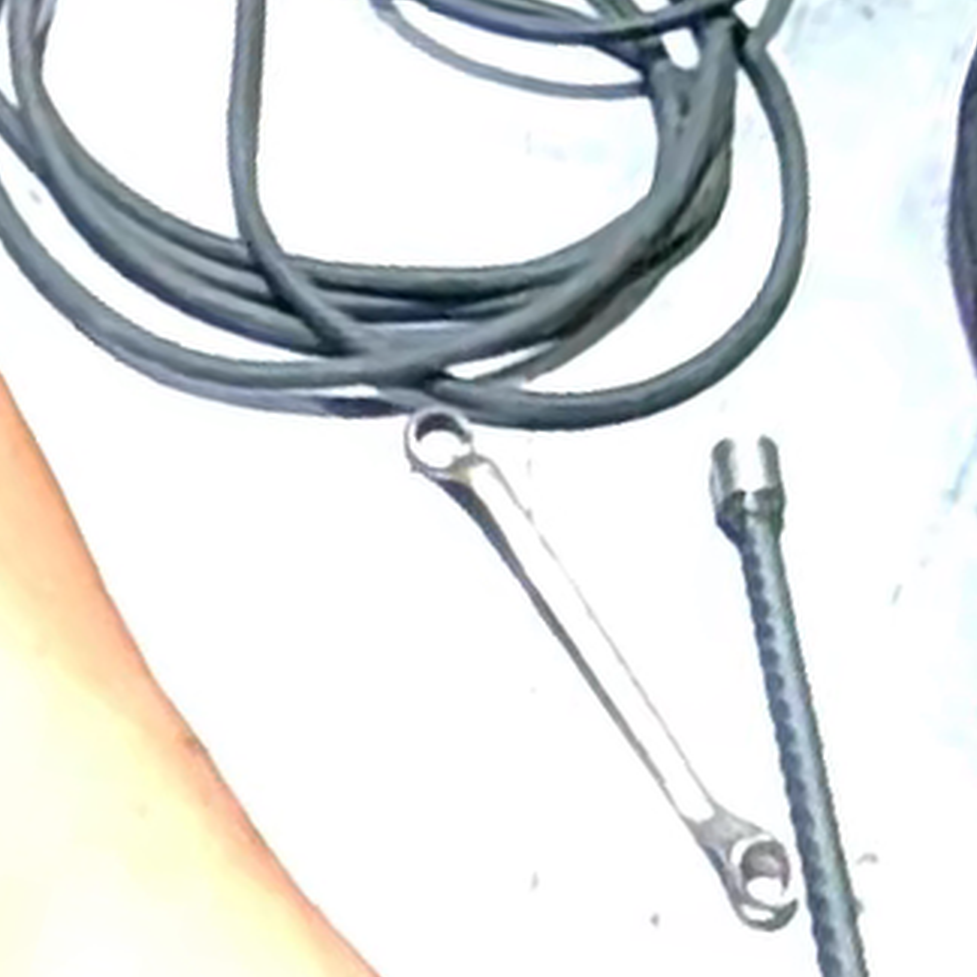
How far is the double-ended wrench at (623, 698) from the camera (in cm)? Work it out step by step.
Edges: (423, 414), (791, 924)
Physical size parallel to the image plane ≈ 18.6 cm
Size in the image = √((791 - 423)² + (924 - 414)²) = 629 px
Focal length ≈ 1890 px
Distance = focal length · physical size / size in the image = 1890 · 18.6 / 629 = 55.9 cm
